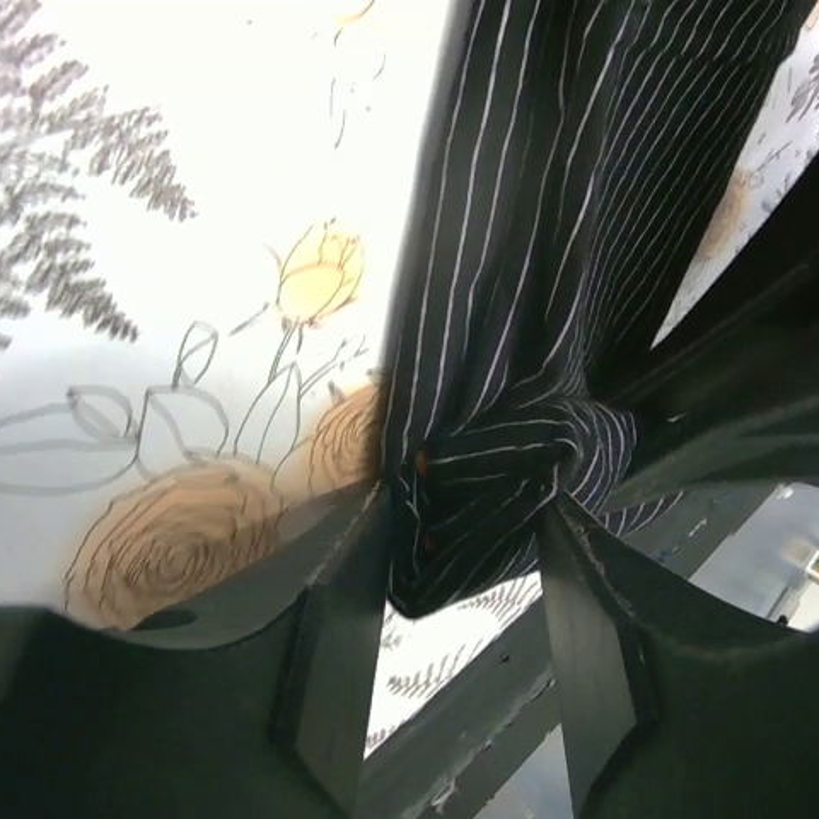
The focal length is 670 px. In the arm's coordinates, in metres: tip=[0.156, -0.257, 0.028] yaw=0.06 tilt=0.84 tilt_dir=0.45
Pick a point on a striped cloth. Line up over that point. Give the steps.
Striped cloth: pixel (601, 120)
Going straight down, the gripper lands at: (461, 496)
Offset right in the picture: about 0.036 m
Offset up in the picture: about 0.074 m
Picture right, in the arm's axes = (cos(yaw), sin(yaw)) = (cos(0.06), sin(0.06)) = (0.998, 0.060)
Picture up, in the arm's axes = (-sin(yaw), cos(yaw)) = (-0.060, 0.998)
Move = offset right * picture right + offset up * picture up = 0.036 * (0.998, 0.060) + 0.074 * (-0.060, 0.998) = (0.031, 0.076) m
New position = tip + move = (0.156, -0.257) + (0.031, 0.076) = (0.187, -0.181) m
Distance to move = sqrt(0.031^2 + 0.076^2) = 0.082 m
Already lined up (within 0.02 m)? 0.082 >= 0.02, so no
